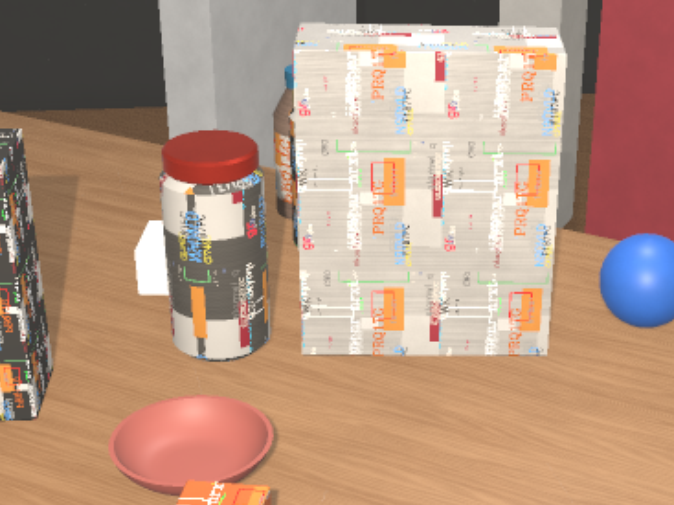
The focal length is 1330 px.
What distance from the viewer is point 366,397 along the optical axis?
857 mm

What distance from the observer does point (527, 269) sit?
870 millimetres

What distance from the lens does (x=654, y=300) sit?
893 mm

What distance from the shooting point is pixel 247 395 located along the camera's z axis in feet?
2.83

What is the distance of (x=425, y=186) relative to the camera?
0.85 m

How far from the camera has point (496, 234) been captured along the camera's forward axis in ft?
2.82

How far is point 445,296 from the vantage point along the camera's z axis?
2.892 ft

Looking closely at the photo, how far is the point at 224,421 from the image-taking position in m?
0.81

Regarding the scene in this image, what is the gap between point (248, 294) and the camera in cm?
88.1
